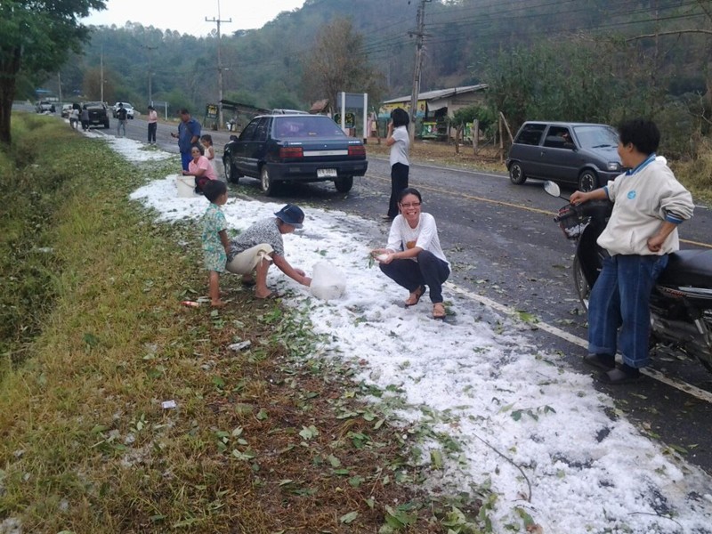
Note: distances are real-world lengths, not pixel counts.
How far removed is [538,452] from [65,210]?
11389 millimetres

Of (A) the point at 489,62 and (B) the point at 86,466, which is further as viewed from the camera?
(A) the point at 489,62

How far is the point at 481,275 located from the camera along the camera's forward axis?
23.2 feet

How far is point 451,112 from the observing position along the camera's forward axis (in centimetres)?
4697

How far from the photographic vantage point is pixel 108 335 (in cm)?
531

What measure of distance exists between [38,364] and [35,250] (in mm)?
5702

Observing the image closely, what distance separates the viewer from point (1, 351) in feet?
21.4

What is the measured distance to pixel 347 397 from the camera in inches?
165

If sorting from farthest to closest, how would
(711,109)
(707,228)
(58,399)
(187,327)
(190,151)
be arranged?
(711,109) > (190,151) > (707,228) > (187,327) > (58,399)

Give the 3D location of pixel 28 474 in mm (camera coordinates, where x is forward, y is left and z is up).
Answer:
(3443, 1834, -1165)

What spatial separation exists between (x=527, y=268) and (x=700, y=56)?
33.0 m

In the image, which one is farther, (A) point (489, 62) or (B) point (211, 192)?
(A) point (489, 62)

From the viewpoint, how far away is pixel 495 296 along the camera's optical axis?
627 centimetres

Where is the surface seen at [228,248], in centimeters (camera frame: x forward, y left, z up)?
(596, 124, 18)

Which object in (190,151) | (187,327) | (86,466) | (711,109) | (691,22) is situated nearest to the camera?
(86,466)

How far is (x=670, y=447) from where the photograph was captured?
3592mm

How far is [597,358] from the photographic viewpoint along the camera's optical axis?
14.9 ft

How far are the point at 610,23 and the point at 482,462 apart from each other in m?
48.6

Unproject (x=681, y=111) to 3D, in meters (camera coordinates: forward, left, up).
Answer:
(19.14, -10.14, 4.84)

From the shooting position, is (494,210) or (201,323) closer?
(201,323)

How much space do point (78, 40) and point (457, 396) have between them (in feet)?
107

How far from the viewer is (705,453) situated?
11.6 ft

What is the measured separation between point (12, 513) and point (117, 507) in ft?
1.89
